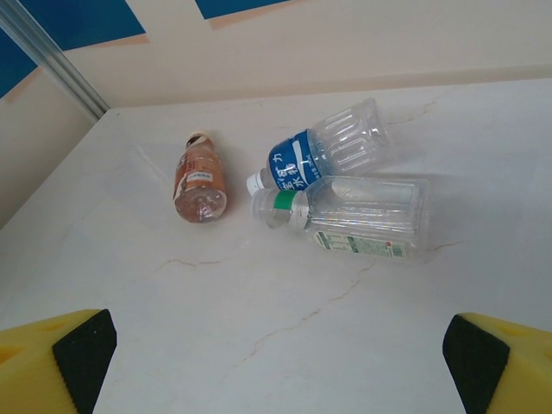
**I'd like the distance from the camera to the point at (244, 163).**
449 millimeters, roughly.

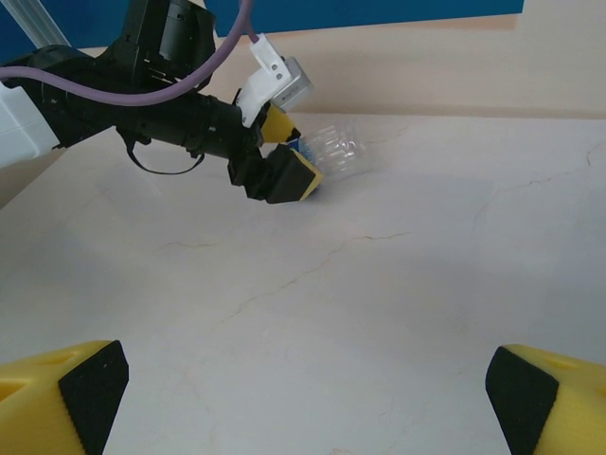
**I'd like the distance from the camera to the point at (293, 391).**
324 millimeters, roughly.

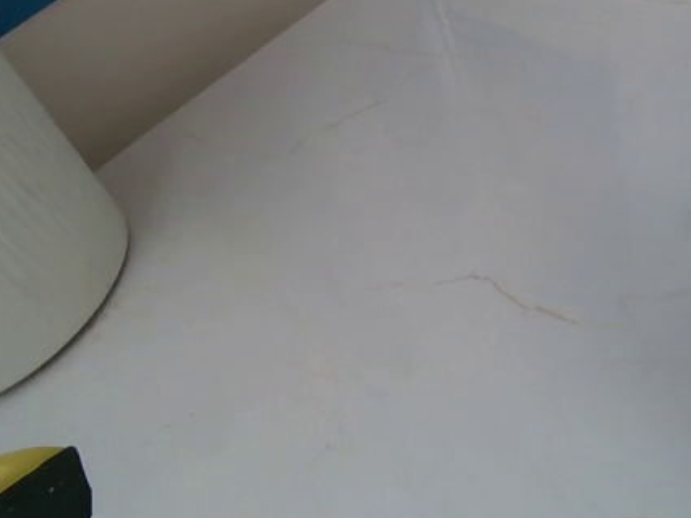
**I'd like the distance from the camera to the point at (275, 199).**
494 millimeters, roughly.

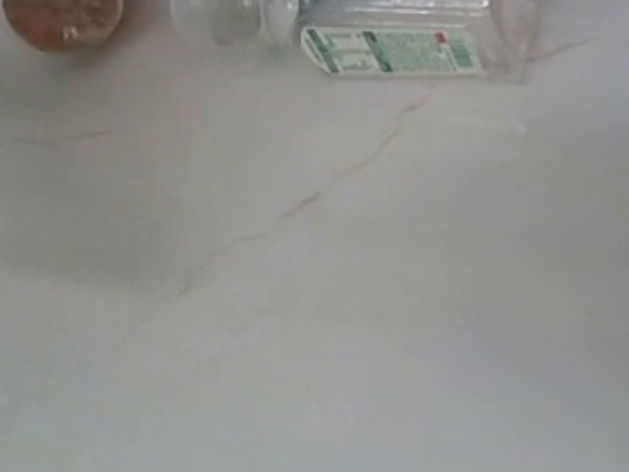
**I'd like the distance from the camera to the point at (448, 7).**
333 millimeters, roughly.

